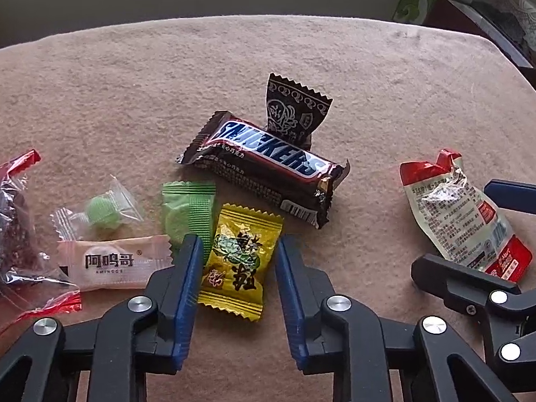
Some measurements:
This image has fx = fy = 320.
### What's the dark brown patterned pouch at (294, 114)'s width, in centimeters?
about 2.6 centimeters

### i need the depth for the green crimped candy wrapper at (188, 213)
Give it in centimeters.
about 13.6 centimeters

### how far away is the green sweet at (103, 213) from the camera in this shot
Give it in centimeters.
about 12.2 centimeters

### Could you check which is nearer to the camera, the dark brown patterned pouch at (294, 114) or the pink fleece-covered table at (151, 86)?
the dark brown patterned pouch

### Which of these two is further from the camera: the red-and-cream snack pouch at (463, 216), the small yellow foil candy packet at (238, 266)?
the red-and-cream snack pouch

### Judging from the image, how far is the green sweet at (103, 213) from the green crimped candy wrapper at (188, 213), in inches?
about 1.4 inches

